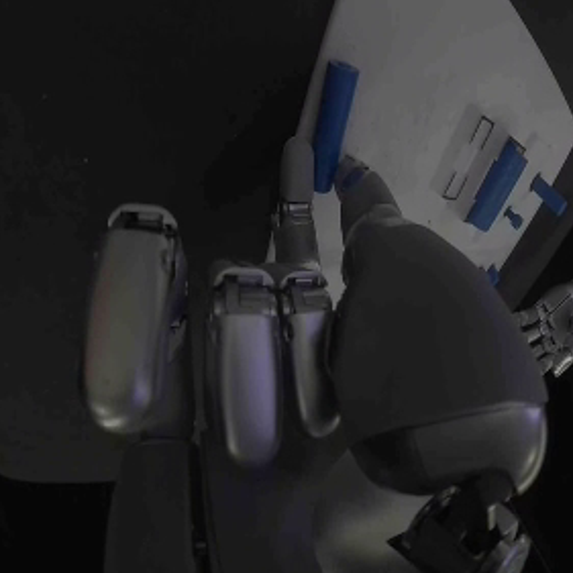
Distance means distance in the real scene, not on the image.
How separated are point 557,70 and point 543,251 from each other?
449 mm

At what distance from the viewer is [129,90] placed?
3.68 inches

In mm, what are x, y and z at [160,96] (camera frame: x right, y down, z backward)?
(-56, -60, -99)

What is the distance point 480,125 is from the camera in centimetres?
13.5

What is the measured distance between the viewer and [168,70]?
93mm

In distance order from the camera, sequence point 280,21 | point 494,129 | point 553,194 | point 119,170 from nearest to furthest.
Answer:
point 280,21 < point 119,170 < point 494,129 < point 553,194

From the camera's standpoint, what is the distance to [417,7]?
92 mm

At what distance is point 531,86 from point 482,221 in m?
0.106

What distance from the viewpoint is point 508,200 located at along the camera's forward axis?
0.217 metres

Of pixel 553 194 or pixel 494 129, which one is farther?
pixel 553 194

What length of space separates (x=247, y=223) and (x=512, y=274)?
512mm

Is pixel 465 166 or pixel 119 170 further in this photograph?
pixel 465 166

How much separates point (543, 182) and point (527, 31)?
6.23 inches

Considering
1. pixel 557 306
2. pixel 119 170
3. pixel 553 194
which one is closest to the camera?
pixel 119 170

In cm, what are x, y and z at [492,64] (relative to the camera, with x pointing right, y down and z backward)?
(13.2, -11.5, -11.9)

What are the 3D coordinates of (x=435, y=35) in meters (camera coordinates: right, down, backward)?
(0.075, -0.105, -0.103)

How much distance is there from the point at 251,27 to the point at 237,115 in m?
0.032

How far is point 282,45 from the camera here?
9.8cm

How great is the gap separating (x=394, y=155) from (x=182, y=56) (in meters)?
0.123

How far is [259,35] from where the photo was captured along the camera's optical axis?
0.093m

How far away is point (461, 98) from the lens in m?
0.132

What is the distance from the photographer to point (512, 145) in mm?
142

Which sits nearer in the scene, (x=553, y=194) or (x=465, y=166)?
(x=465, y=166)
